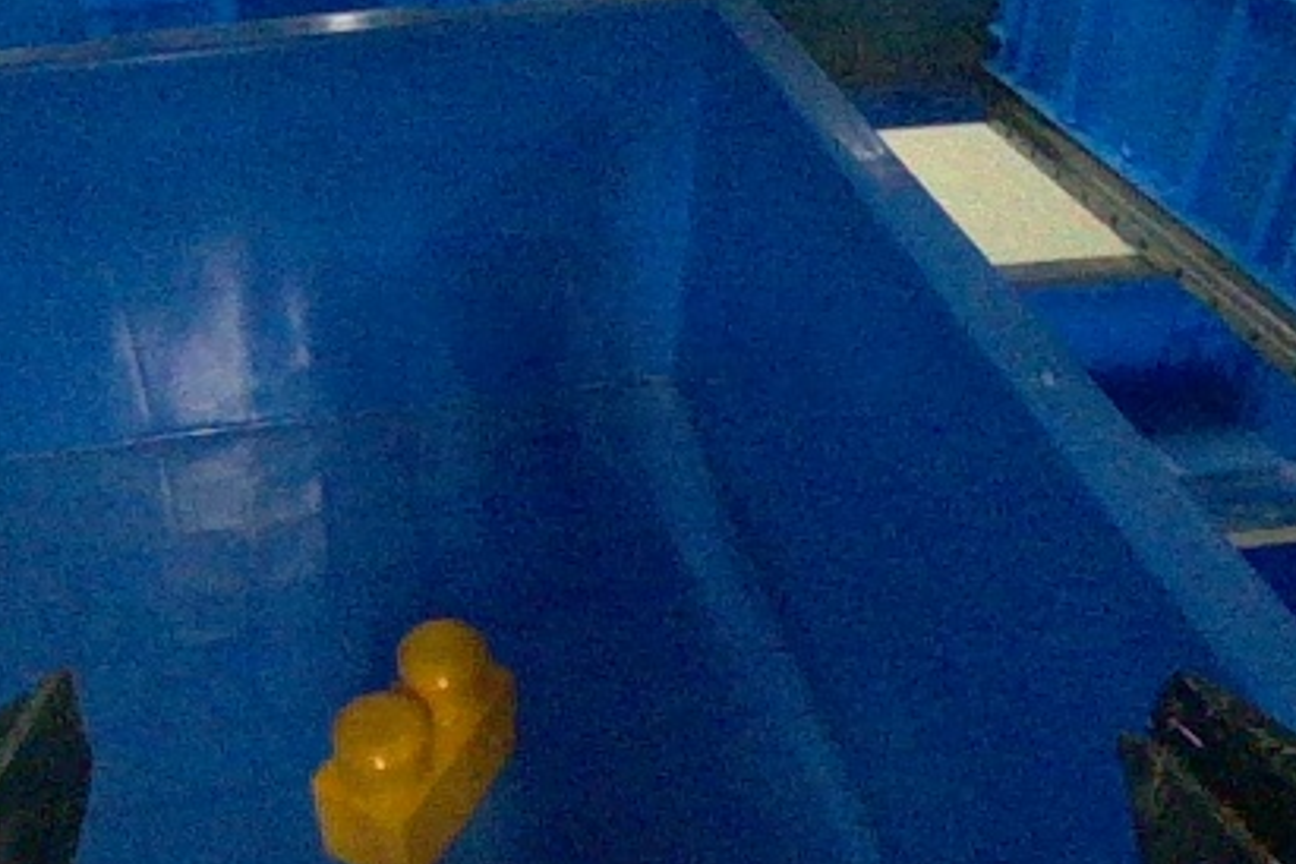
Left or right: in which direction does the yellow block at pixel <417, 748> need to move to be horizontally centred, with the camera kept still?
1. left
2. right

2

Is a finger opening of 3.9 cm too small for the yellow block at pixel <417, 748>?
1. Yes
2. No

1

